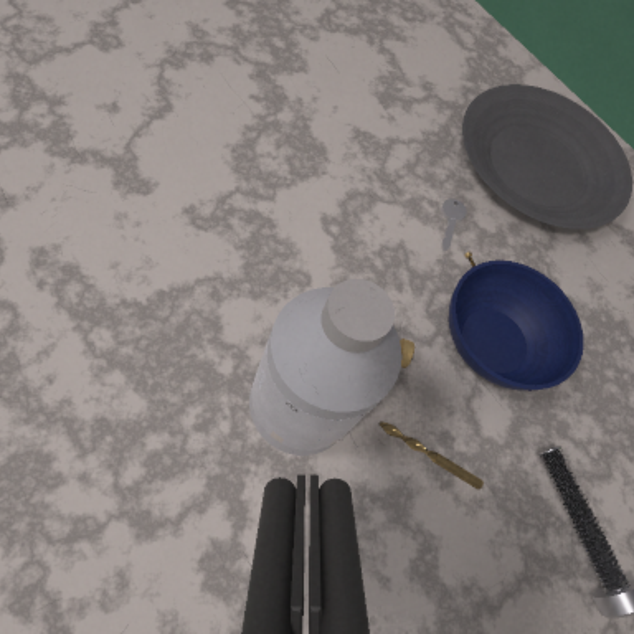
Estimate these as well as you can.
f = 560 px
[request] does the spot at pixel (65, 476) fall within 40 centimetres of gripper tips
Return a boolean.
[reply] True
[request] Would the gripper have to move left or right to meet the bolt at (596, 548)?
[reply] Right
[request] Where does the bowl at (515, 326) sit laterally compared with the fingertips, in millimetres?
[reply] Right: 153 millimetres
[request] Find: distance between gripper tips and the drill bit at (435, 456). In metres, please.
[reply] ~0.265 metres
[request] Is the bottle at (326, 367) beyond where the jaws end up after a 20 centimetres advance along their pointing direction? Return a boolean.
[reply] False
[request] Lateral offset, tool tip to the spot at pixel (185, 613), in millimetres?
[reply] Left: 65 millimetres
